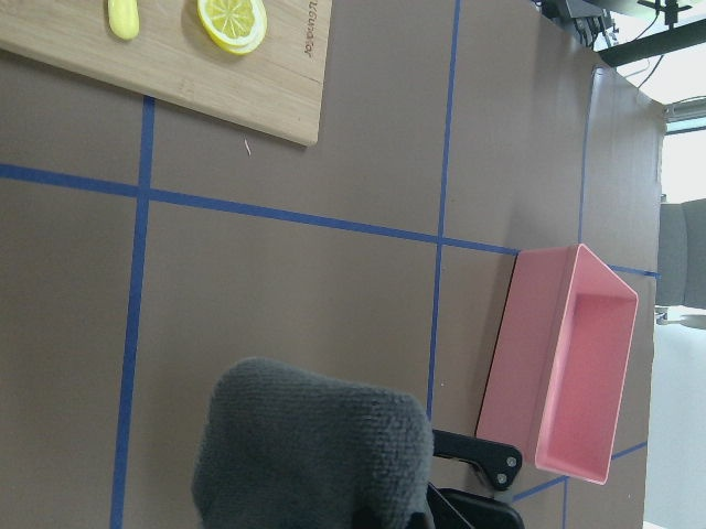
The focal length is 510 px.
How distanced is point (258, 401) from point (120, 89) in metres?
0.354

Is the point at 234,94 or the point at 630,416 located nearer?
the point at 234,94

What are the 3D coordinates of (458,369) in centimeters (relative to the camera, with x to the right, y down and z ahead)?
(14.7, 14.4, 72.2)

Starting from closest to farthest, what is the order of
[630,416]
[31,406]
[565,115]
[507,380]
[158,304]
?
[31,406] < [158,304] < [507,380] < [565,115] < [630,416]

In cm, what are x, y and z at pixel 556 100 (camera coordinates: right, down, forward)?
(34.9, -28.6, 88.1)

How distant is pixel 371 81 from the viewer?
60.1cm

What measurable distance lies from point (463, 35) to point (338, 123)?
27.4 centimetres

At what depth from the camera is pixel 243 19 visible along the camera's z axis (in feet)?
1.488

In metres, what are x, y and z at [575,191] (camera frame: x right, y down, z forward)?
(0.403, -0.139, 0.933)

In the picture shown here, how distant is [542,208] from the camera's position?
2.821 feet

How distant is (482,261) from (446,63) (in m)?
0.281

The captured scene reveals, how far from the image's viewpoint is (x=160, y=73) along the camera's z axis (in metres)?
0.426

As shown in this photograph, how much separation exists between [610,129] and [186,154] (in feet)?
2.911

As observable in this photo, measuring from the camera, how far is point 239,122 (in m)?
0.484

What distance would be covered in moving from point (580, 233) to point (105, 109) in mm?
824

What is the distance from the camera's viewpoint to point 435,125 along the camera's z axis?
676mm

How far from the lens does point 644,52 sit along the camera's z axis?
0.982 metres

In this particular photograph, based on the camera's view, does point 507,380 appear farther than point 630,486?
No

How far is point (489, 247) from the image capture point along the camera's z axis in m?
0.764

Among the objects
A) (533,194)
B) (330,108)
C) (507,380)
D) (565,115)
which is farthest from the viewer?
(565,115)

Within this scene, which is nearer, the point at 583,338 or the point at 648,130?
the point at 583,338

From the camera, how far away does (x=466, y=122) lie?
28.28 inches

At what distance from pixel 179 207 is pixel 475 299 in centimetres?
45.1
